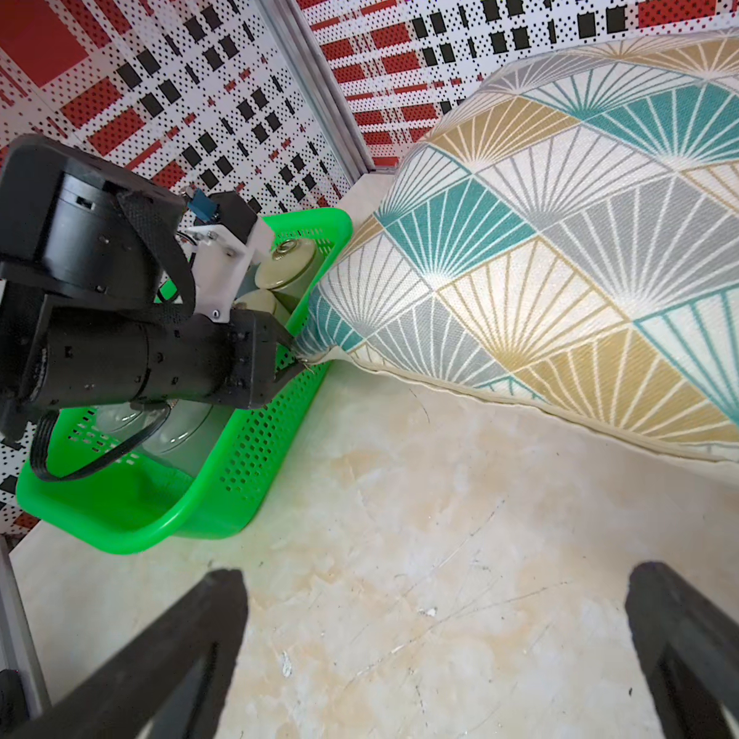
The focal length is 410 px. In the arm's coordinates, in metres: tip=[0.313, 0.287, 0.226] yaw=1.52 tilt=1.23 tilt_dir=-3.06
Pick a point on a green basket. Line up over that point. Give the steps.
Green basket: at (225, 494)
Where the gripper would land: (555, 705)
Gap right in the picture ≈ -0.237 m
Gap up in the picture ≈ 0.131 m
Picture right, in the arm's axes = (cos(yaw), sin(yaw)) = (cos(1.52), sin(1.52)) = (0.051, 0.999)
Picture up, in the arm's axes = (-sin(yaw), cos(yaw)) = (-0.999, 0.051)
Move = gap right * picture right + gap up * picture up = -0.237 * (0.051, 0.999) + 0.131 * (-0.999, 0.051) = (-0.143, -0.230) m
Target = tip + move = (0.313, 0.287) + (-0.143, -0.230) = (0.170, 0.057) m
Distance to move = sqrt((-0.143)^2 + (-0.230)^2) = 0.271 m
Lined up to begin with (within 0.02 m)? 0.271 >= 0.02, so no
